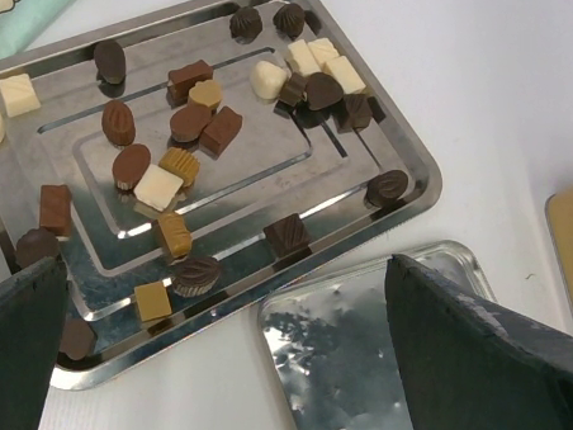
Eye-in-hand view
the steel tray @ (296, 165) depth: 44.5 centimeters
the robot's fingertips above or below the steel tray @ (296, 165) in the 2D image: below
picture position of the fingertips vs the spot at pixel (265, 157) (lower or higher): lower
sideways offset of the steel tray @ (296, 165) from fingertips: 5.6 centimeters to the right
